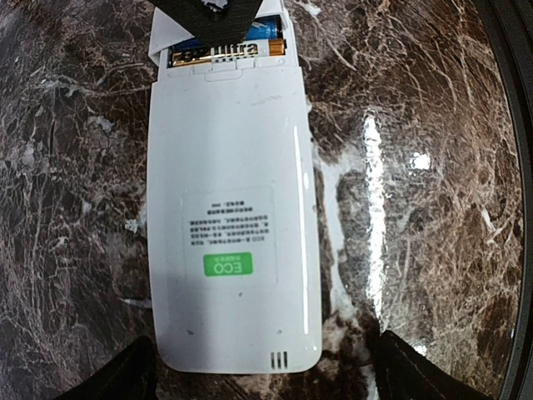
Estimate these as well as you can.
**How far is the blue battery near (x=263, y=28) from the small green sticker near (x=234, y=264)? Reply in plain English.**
Close to 3.4 inches.

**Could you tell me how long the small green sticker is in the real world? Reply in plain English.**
I make the small green sticker about 0.6 inches.

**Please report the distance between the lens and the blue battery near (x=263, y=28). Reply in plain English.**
Roughly 3.7 inches from the viewpoint.

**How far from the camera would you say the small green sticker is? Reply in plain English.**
I'd estimate 3.3 inches.

